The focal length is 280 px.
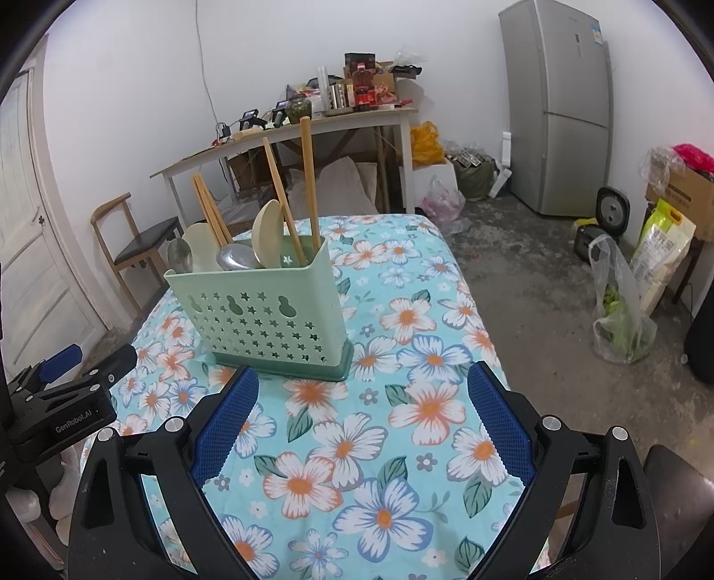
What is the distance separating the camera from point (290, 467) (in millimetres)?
201

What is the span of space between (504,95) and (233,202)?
206.8 cm

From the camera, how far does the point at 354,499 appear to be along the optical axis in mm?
175

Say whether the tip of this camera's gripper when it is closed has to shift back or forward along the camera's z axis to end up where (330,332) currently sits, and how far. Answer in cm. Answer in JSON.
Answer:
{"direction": "forward", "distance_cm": 11.6}

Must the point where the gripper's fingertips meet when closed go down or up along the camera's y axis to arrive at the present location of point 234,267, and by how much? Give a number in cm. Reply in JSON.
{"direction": "up", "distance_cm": 6.0}

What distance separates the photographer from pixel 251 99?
171.4 cm

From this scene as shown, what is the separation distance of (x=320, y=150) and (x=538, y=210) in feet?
5.19

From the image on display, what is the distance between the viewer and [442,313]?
1.059ft

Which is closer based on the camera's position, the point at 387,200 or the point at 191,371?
the point at 191,371

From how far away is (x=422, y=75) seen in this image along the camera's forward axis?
1.53 meters

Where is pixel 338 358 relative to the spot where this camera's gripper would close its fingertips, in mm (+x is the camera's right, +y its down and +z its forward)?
(-28, 28, 138)

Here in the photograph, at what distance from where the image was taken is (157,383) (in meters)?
0.28

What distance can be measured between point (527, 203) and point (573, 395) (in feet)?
4.92

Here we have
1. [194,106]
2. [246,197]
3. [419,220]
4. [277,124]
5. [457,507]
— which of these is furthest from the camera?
[194,106]

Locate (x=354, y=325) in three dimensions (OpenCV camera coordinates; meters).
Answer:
(-0.012, 0.038, 0.331)

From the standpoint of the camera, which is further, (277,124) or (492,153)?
(492,153)

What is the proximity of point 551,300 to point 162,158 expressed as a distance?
244.9 cm

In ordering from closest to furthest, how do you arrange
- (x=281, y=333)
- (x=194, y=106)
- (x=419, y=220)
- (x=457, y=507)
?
(x=457, y=507), (x=281, y=333), (x=419, y=220), (x=194, y=106)

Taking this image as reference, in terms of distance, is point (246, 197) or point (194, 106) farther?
point (194, 106)

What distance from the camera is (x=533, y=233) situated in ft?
4.63

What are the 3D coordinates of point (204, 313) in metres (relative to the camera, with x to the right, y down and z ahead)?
(-0.171, 0.021, 0.255)

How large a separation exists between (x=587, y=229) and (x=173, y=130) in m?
2.78

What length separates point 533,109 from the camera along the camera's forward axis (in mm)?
1233

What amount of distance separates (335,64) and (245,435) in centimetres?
226.9

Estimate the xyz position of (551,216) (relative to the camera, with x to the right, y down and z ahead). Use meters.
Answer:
(1.309, -0.546, 1.553)

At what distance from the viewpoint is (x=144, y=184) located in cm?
124.2

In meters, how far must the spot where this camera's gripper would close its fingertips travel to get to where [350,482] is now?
0.13
